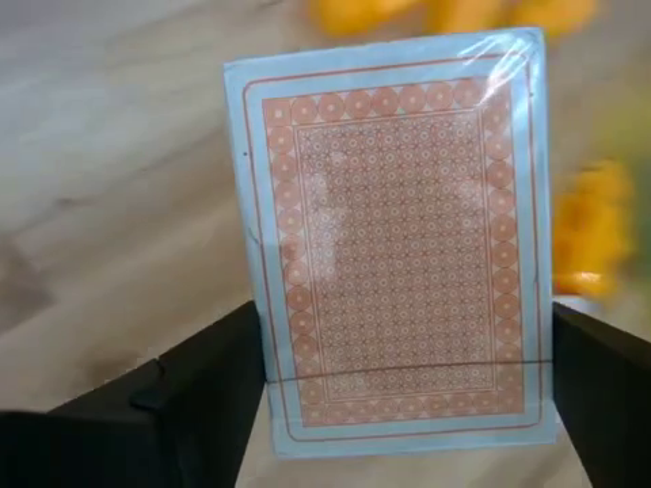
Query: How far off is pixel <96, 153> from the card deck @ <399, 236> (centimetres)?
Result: About 15.8 cm
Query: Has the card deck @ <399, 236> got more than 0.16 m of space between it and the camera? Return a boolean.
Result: False
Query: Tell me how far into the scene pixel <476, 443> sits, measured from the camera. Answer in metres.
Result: About 0.093 m
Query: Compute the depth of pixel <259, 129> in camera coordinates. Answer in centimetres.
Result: About 9.0 cm
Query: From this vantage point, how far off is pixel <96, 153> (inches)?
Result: About 7.7 in
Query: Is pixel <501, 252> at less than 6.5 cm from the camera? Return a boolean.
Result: False
